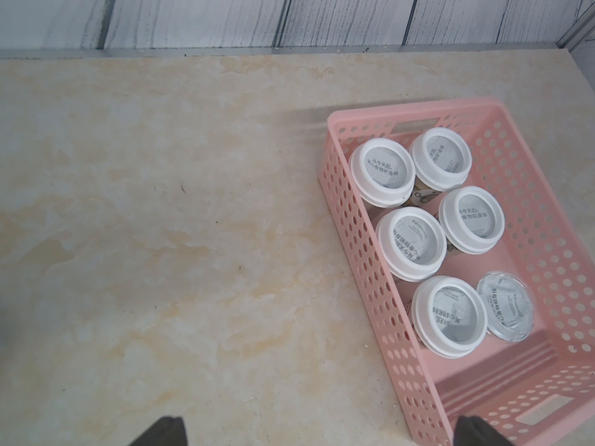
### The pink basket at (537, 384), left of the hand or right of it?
right

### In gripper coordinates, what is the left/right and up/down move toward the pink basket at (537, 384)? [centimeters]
25.8 right; 17.8 down

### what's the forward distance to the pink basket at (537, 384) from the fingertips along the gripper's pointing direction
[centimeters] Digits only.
16.8

